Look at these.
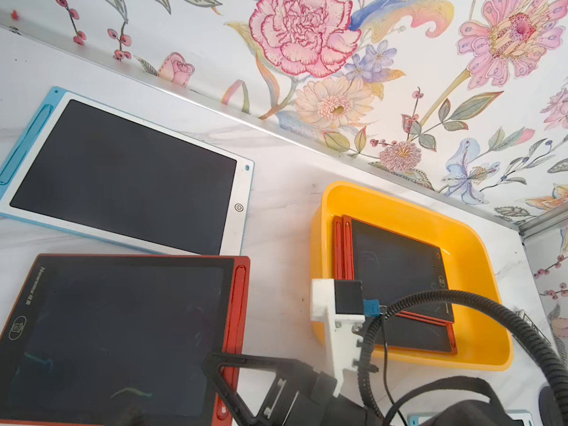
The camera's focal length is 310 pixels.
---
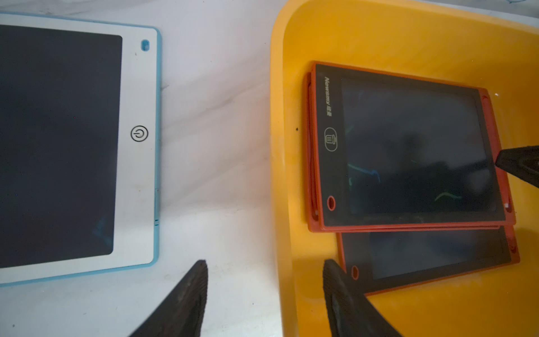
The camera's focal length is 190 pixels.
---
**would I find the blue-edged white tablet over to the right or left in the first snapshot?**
left

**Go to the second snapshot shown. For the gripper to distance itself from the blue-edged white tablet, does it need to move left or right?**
right

